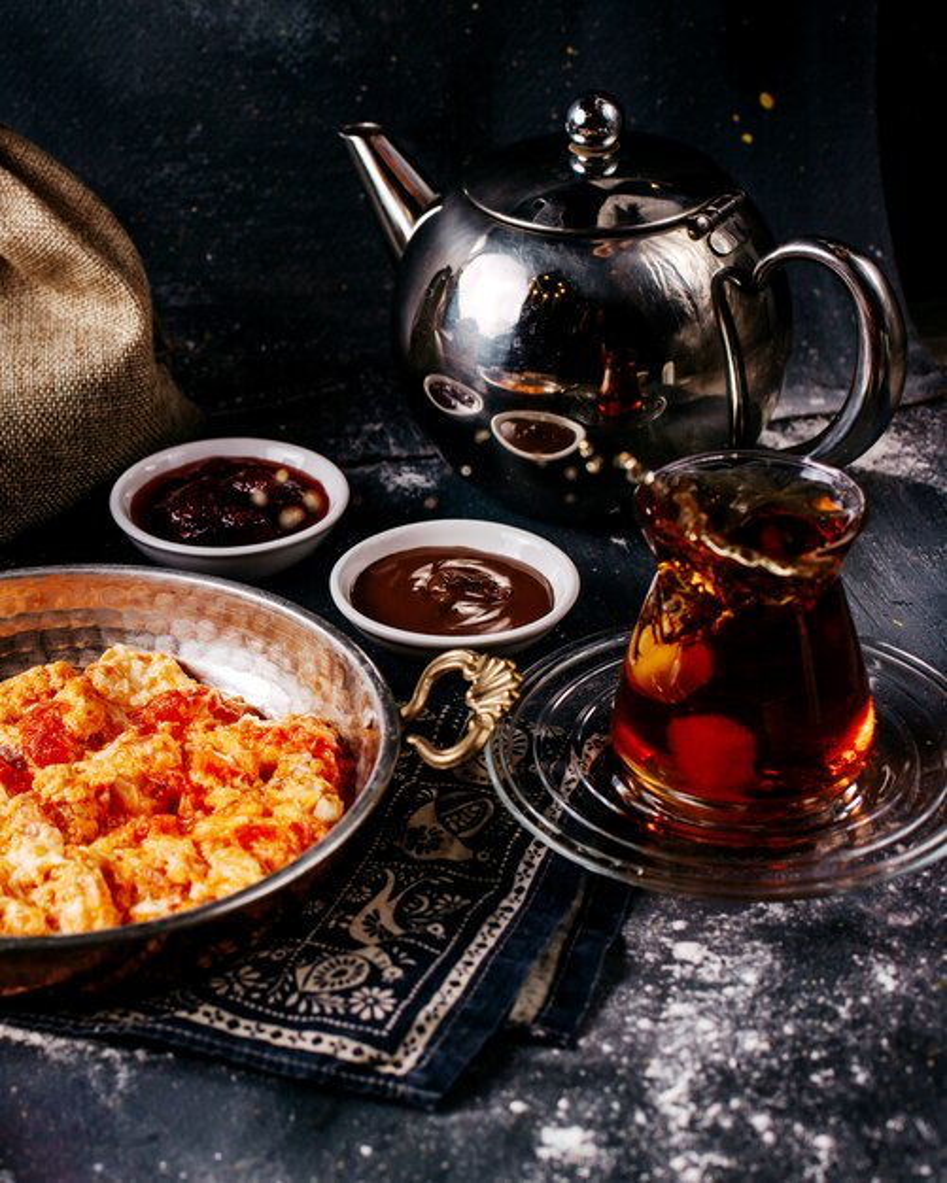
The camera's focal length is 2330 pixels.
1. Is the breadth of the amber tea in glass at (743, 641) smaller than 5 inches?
yep
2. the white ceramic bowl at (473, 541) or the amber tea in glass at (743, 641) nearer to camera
amber tea in glass
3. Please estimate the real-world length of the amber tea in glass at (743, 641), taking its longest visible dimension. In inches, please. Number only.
4.1
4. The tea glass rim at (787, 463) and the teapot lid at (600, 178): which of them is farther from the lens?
teapot lid
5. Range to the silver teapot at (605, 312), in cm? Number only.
78.7
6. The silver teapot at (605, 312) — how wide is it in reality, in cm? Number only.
17.7
